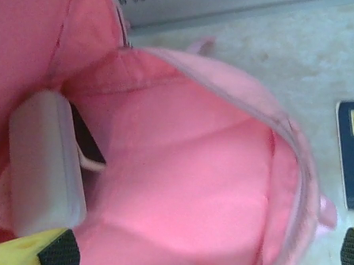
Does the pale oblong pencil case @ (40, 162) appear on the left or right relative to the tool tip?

Left

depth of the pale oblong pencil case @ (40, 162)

About 11.5 inches

